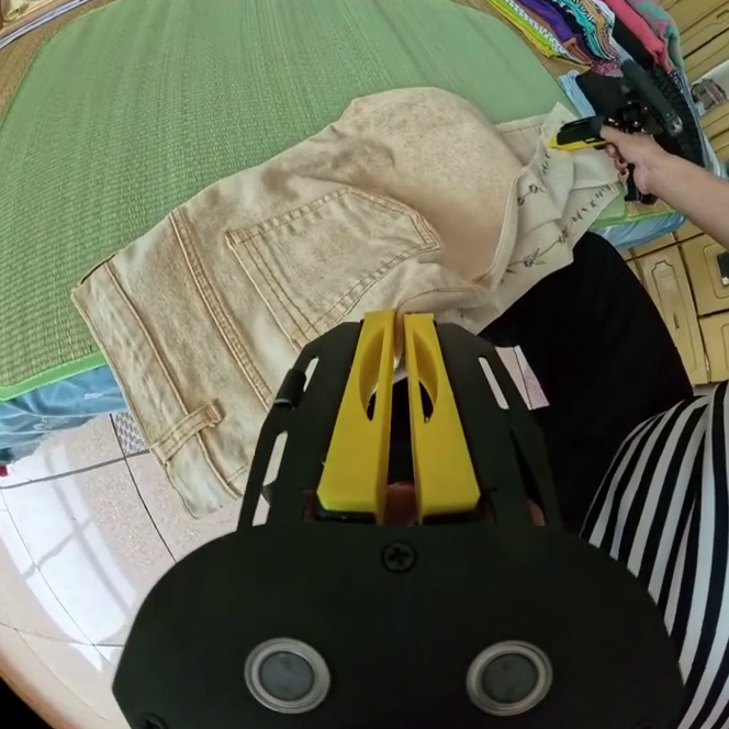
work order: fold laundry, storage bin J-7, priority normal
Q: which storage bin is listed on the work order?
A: the work order lists storage bin J-7.
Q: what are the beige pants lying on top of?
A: a green woven mat
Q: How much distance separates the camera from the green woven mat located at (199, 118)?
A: The camera is 10.7 inches from the green woven mat located at (199, 118).
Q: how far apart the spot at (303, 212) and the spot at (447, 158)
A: roughly 8.7 inches
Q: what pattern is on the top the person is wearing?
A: it has black and white stripes.
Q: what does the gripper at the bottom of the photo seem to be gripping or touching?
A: the edge of the beige pants
